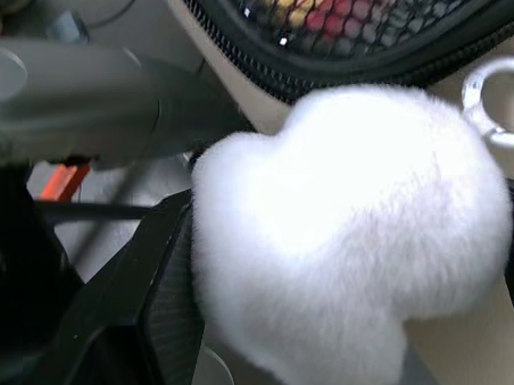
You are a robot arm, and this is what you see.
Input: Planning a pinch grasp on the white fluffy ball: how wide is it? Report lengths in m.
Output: 0.060 m
